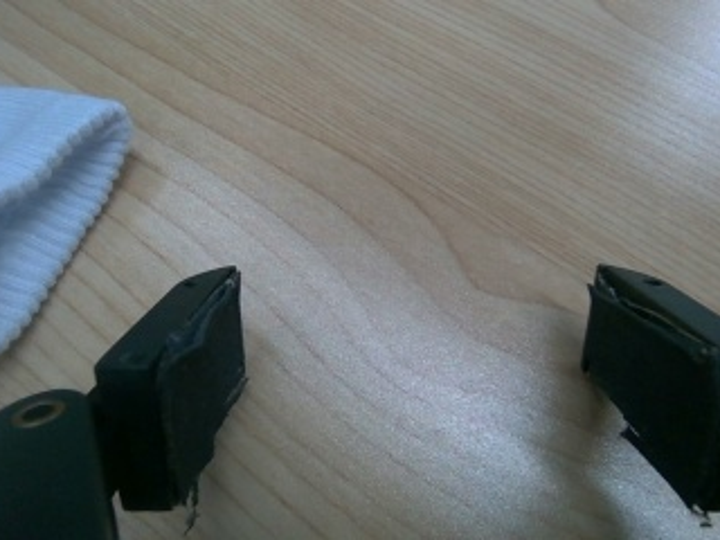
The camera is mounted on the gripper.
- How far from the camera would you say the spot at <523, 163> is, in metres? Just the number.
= 0.127
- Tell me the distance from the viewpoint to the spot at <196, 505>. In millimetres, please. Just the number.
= 94
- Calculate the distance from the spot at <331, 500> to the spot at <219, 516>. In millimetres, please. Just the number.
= 21
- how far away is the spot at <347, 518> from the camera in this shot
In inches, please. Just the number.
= 3.6
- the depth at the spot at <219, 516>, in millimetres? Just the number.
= 93
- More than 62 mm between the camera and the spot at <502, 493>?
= Yes.
